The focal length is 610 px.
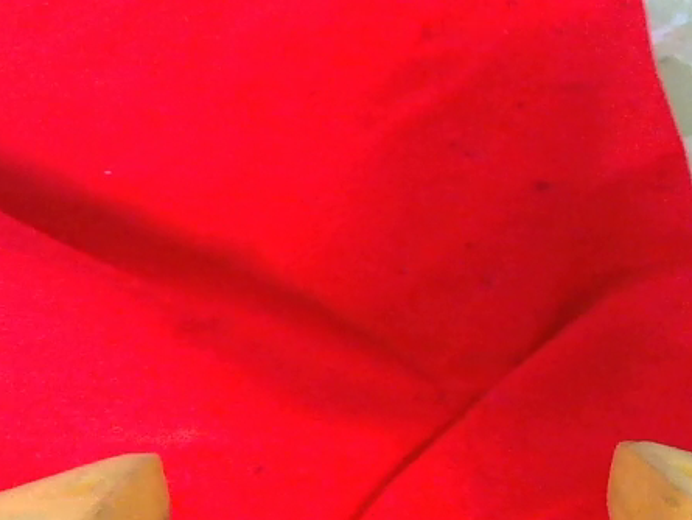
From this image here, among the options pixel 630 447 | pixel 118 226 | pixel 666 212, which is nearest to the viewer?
pixel 630 447

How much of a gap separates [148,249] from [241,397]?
55 mm

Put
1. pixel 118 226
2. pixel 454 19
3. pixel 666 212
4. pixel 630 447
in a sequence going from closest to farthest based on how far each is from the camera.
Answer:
pixel 630 447 → pixel 666 212 → pixel 454 19 → pixel 118 226

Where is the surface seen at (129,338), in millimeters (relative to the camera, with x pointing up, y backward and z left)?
(-24, -192, 67)

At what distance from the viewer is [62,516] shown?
7.4 cm

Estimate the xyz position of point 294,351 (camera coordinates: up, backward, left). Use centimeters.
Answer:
(-2.6, -17.7, 1.5)

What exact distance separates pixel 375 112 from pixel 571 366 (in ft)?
0.292

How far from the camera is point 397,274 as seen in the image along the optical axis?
0.169m

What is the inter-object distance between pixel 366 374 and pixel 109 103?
0.122 metres

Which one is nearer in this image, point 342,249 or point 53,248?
point 342,249

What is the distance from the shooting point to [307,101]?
0.182 meters

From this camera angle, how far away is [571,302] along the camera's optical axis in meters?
0.157

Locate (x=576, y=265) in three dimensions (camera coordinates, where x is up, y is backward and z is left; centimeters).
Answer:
(-0.1, -15.7, -6.1)

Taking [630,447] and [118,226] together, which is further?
[118,226]

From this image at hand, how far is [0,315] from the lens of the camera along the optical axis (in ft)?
0.674

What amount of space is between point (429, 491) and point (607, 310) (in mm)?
66

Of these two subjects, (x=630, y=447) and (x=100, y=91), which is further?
(x=100, y=91)

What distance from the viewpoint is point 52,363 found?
0.198m

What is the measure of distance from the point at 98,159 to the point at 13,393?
8.0cm

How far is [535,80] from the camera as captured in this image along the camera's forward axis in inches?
6.43

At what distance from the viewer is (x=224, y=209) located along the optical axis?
7.26 inches

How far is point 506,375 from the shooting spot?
0.161m

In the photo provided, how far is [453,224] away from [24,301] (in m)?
0.142
